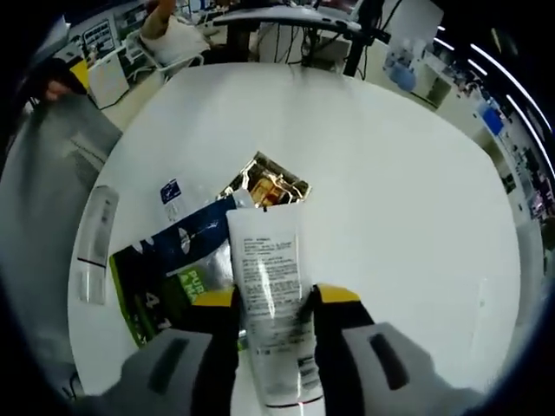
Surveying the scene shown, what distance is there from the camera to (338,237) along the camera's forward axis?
0.148m

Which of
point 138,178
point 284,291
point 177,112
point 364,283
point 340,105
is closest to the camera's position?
point 284,291

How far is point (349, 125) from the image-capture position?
21.6 cm

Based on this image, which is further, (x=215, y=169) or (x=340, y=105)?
(x=340, y=105)

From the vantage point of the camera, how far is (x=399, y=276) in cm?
13.3

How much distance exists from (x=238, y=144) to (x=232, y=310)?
16.2 centimetres

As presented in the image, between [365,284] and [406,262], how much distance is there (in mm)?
54

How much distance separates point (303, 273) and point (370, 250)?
72mm

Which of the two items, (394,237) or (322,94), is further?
(322,94)

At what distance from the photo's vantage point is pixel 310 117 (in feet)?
0.708

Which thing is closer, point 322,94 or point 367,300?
point 367,300

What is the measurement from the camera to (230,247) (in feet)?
0.433

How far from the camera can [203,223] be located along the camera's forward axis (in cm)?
13.9

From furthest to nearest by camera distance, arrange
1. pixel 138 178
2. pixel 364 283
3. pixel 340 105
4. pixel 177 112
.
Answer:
pixel 340 105
pixel 177 112
pixel 138 178
pixel 364 283

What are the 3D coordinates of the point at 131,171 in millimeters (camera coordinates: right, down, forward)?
(-174, -43, 165)

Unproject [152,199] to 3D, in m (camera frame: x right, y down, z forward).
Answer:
(-0.123, -0.007, 0.151)

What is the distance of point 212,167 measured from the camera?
0.561 ft

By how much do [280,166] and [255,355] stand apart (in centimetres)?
15.8

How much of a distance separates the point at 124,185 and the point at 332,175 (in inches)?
9.23

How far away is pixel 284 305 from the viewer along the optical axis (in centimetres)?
10.5

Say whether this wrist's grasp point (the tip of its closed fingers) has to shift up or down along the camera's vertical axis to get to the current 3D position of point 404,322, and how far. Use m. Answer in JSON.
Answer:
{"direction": "down", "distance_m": 0.053}

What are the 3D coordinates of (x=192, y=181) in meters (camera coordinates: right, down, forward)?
(-0.080, -0.025, 0.162)

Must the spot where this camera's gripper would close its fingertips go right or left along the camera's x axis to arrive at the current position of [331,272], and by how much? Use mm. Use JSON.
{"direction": "right", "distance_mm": 33}

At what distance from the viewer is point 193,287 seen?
0.385 feet

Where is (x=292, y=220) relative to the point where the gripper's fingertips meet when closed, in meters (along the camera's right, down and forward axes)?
(0.002, -0.045, 0.013)

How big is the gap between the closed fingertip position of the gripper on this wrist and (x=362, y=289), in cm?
6.2

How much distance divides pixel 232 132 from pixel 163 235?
135 millimetres
